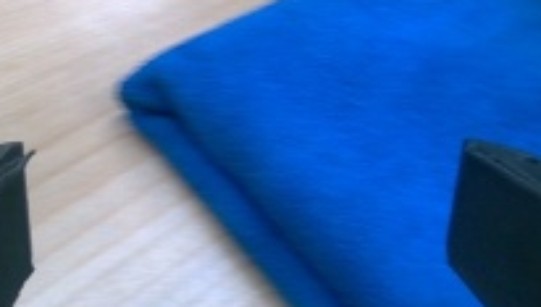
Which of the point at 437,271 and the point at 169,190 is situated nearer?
the point at 437,271

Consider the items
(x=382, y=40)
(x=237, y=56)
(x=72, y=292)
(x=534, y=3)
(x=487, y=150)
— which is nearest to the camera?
(x=487, y=150)

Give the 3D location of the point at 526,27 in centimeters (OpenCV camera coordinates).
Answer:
(8.5, -4.3, 20.7)

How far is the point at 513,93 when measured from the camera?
188 mm

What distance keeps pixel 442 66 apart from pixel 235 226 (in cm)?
8.4

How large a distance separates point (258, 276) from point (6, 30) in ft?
0.398

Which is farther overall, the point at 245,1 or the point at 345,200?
the point at 245,1

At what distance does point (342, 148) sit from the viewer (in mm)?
158

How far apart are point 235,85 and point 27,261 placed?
0.280 ft

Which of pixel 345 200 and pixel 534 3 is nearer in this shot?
pixel 345 200

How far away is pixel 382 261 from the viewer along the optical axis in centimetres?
14.3

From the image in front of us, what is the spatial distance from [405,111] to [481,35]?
1.92 inches

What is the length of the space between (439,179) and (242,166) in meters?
0.053

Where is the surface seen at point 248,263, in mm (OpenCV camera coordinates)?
(-7, 31, 160)

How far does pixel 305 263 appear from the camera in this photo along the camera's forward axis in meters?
0.149

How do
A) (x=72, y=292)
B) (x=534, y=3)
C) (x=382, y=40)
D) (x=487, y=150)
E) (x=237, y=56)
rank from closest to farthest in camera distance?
(x=487, y=150), (x=72, y=292), (x=237, y=56), (x=382, y=40), (x=534, y=3)

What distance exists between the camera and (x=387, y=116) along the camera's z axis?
6.67 inches

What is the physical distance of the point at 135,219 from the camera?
15.9cm

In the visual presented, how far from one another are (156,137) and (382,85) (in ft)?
0.226

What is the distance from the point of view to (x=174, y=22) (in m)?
0.207

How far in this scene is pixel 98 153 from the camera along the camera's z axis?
0.169 metres

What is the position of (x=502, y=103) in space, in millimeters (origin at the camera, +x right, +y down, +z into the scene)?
(69, -15, 185)

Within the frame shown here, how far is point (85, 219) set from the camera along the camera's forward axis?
0.156m
